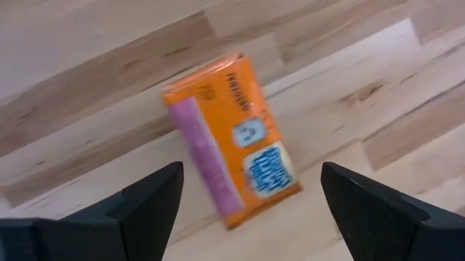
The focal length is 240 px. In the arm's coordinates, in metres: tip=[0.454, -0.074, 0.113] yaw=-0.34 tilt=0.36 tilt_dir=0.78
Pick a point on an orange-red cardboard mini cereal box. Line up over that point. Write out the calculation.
Orange-red cardboard mini cereal box: pixel (232, 138)
Spot straight below the gripper: (255, 173)
Offset right in the image ≈ -0.011 m
Offset up in the image ≈ 0.016 m
Image right, in the arm's axes = (cos(yaw), sin(yaw)) = (cos(-0.34), sin(-0.34)) = (0.943, -0.333)
Image up, in the arm's axes = (-sin(yaw), cos(yaw)) = (0.333, 0.943)
Move = offset right × image right + offset up × image up = -0.011 × (0.943, -0.333) + 0.016 × (0.333, 0.943) = (-0.005, 0.019) m
Target = tip + move = (0.454, -0.074) + (-0.005, 0.019) = (0.449, -0.055) m
Distance to move = √((-0.005)² + 0.019²) = 0.01965 m
Already lined up (within 0.02 m)? 0.01965 < 0.02, so yes
